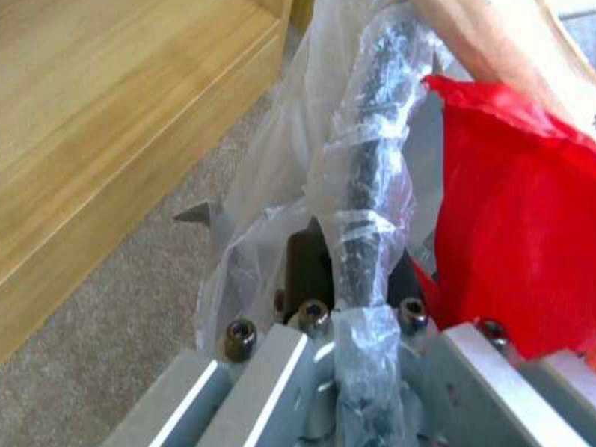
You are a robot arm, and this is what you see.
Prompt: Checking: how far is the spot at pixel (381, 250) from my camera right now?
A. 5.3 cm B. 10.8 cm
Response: B.

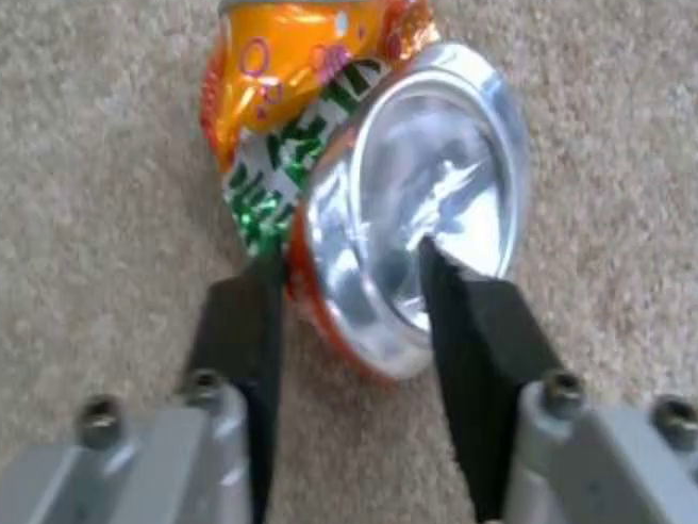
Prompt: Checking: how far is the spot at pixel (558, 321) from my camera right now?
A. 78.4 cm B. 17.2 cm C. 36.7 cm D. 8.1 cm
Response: B.

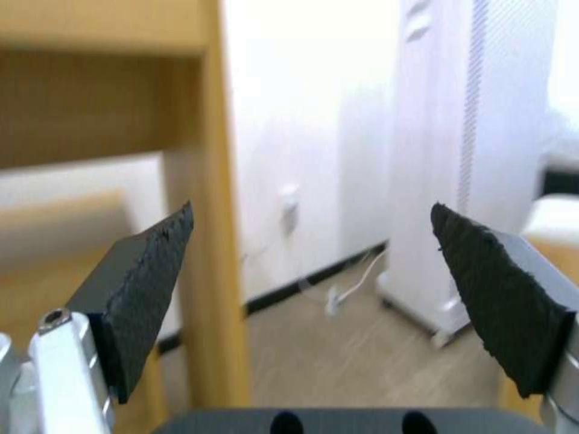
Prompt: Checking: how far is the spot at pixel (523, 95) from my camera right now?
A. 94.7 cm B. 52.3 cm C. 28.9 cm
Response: A.

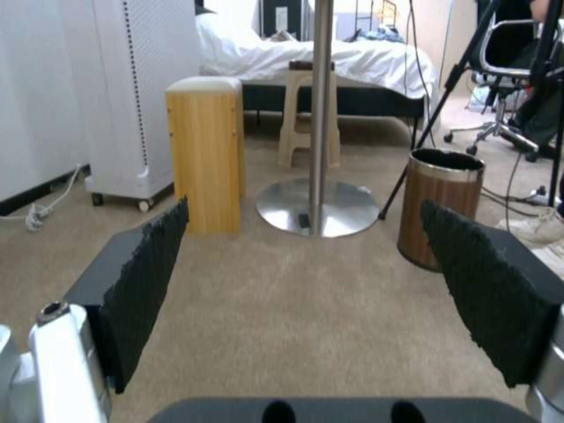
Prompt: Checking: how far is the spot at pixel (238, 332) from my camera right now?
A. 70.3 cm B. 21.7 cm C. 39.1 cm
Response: A.

